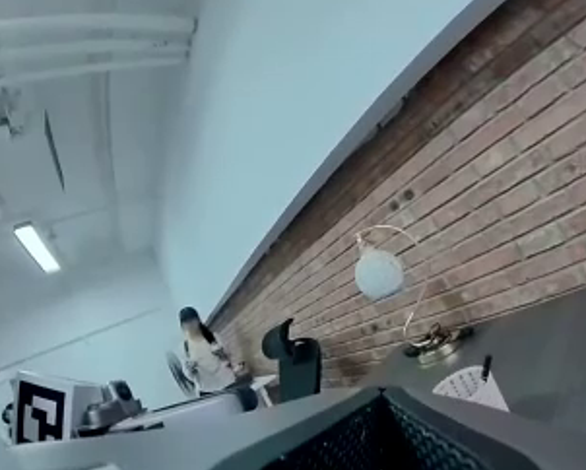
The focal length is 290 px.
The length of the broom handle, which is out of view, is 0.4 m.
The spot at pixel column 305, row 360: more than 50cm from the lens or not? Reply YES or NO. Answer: YES
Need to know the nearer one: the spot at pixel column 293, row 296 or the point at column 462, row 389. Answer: point at column 462, row 389
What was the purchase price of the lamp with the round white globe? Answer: The price of the lamp cannot be determined from the photograph.
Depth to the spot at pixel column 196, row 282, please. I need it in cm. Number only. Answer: 270.9
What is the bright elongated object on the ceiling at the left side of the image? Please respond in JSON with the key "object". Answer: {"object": "ceiling light"}
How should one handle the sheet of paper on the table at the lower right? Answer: It should be held gently by its edges so that it does not crease or tear.
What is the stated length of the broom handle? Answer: It is 0.4 m.
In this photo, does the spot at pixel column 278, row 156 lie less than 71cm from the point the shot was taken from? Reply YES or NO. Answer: NO
